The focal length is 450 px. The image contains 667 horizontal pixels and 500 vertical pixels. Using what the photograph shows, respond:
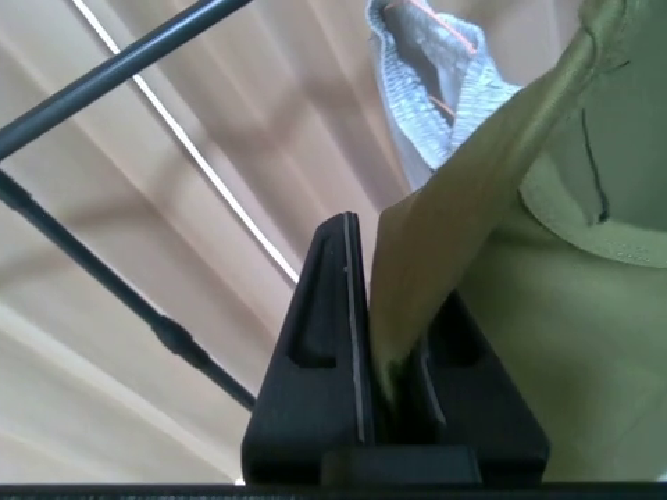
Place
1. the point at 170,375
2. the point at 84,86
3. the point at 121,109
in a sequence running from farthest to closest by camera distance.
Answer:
1. the point at 170,375
2. the point at 121,109
3. the point at 84,86

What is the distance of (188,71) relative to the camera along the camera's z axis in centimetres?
62.7

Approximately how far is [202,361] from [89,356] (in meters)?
0.344

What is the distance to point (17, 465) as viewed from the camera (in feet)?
3.085

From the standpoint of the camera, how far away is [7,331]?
767mm

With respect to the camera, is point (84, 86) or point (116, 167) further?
point (116, 167)

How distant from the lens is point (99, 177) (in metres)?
0.690

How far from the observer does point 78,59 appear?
575mm

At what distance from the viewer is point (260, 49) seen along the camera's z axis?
2.082ft

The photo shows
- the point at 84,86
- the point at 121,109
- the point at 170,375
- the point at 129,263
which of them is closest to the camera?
the point at 84,86

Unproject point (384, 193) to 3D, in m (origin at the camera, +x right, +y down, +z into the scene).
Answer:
(0.097, -0.105, 0.840)

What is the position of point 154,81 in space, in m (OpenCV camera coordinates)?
(-0.234, -0.224, 0.598)

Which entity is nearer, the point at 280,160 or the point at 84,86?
the point at 84,86

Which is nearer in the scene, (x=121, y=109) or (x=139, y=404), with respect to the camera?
(x=121, y=109)

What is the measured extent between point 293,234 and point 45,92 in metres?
0.427

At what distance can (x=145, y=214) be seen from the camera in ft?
2.490

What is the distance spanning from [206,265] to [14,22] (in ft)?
1.542

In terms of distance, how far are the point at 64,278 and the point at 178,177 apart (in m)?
0.273

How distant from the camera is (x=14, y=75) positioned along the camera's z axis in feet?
1.893

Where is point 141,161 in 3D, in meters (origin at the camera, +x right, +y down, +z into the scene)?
(-0.290, -0.135, 0.689)

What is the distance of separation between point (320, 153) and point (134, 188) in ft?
1.013

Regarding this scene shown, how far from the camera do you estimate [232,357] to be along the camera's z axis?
96.2 cm

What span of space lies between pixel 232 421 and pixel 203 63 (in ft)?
2.794
